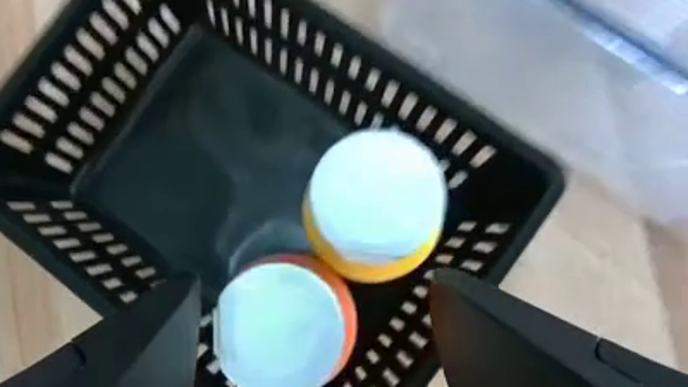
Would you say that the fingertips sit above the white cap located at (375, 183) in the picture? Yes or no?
No.
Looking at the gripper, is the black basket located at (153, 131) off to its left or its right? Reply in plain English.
From the hand's current position, the black basket located at (153, 131) is to the left.
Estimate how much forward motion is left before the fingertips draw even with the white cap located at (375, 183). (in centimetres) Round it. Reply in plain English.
Counting only the direction the gripper points, the white cap located at (375, 183) is ahead of the jaw tips by 1 centimetre.
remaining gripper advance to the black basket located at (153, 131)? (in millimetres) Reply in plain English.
In the pointing direction, the distance still to close between the jaws and the black basket located at (153, 131) is 122 millimetres.
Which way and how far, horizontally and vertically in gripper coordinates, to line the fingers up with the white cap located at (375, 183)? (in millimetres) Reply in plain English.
The alignment correction needed for the white cap located at (375, 183) in the gripper frame is 9 millimetres to the right and 21 millimetres up.
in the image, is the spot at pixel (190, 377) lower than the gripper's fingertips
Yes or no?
Yes.
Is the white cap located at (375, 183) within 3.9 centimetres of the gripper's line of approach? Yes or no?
Yes.
